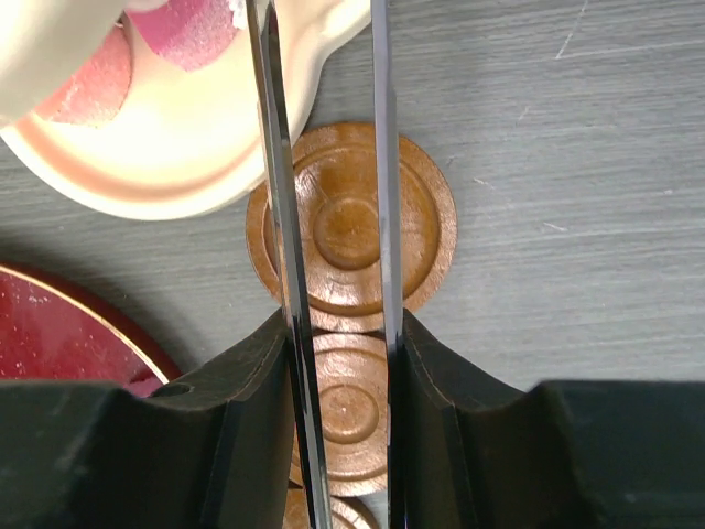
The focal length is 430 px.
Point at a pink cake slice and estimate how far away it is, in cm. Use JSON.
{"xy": [187, 32], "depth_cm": 17.0}
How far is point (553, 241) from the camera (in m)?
0.23
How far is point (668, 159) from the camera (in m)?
0.22
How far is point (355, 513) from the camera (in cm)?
26.7
